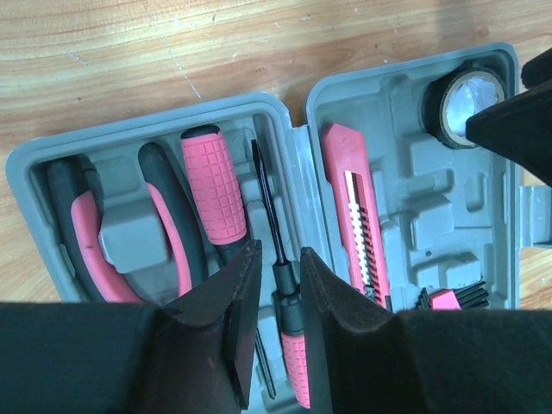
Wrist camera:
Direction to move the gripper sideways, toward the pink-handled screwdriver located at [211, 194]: left.
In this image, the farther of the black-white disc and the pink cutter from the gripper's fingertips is the black-white disc.
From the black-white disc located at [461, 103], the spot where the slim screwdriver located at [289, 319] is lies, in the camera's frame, 0.094 m to the left, 0.118 m down and 0.002 m forward.
